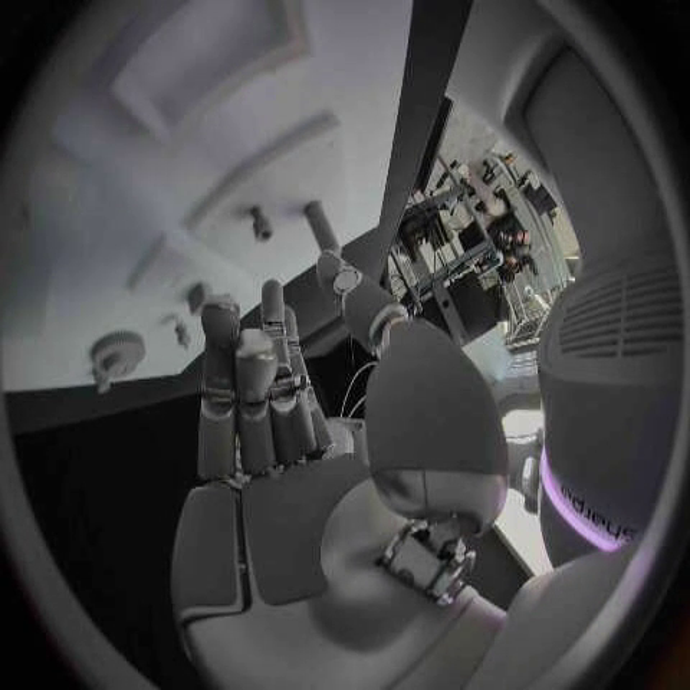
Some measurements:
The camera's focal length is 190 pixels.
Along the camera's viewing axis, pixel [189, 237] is 10.2 centimetres out.
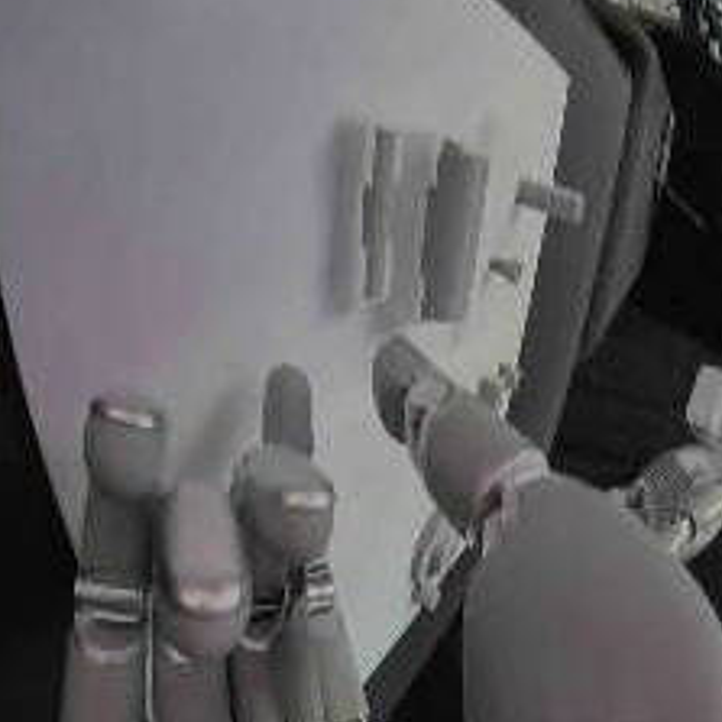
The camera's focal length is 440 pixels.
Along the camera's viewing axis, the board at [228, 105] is 10.7 centimetres out.
